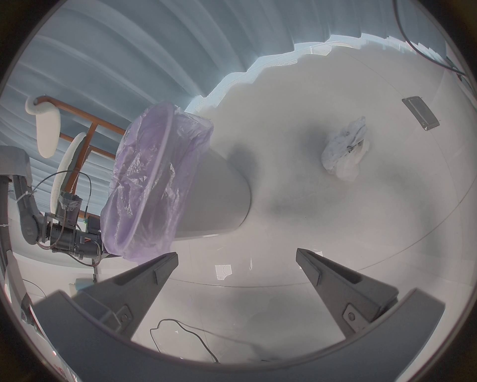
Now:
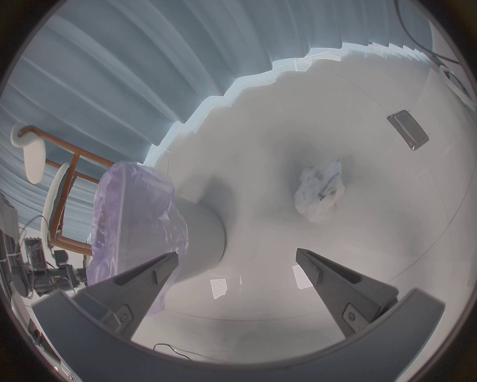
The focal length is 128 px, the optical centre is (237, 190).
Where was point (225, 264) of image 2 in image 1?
[249, 224]
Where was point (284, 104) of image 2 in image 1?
[307, 80]
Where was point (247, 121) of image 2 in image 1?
[271, 94]
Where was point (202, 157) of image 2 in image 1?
[225, 125]
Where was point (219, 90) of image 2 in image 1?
[242, 66]
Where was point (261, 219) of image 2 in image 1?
[288, 178]
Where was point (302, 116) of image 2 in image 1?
[325, 90]
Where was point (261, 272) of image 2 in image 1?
[288, 230]
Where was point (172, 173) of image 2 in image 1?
hidden
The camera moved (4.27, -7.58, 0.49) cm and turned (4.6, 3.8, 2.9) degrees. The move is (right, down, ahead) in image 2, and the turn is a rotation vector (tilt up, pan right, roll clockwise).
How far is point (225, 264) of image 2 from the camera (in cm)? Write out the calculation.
In image 1: (249, 224)
Lens distortion: too large to triangulate
Depth by eye: about 28.5 cm
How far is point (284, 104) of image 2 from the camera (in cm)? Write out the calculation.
In image 1: (307, 80)
Lens distortion: too large to triangulate
Depth by eye: about 35.5 cm
